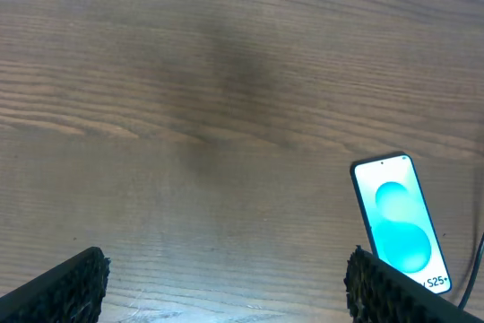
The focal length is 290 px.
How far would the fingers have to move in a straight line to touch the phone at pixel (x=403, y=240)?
302 mm.
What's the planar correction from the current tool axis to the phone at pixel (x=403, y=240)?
193 mm right, 147 mm down.
